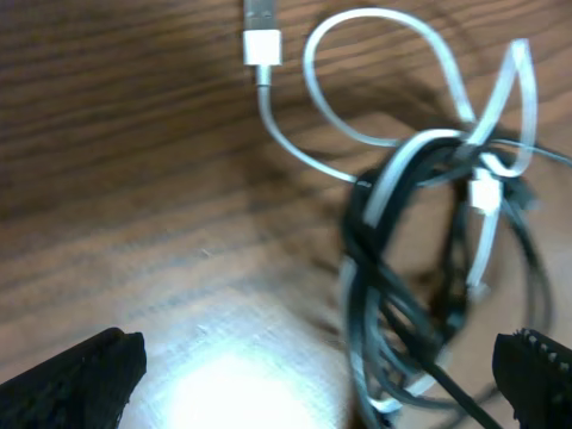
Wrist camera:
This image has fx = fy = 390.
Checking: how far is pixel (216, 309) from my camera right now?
16.5 centimetres or so.

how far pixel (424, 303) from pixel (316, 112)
About 11.5 centimetres, straight-line.

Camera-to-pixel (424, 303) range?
20.3 centimetres or so.

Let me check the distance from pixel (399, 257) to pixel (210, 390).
10.9 centimetres or so.

